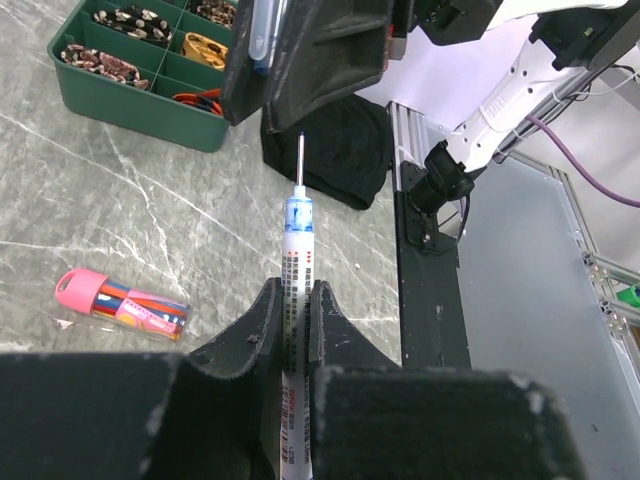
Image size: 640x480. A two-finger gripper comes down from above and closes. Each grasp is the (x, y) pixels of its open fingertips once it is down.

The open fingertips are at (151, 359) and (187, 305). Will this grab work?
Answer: No

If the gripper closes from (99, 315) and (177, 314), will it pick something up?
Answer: No

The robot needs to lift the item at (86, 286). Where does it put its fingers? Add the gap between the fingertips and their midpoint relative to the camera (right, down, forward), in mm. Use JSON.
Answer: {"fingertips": [[108, 341], [153, 284]], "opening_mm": 77, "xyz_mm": [-203, 75, 425]}

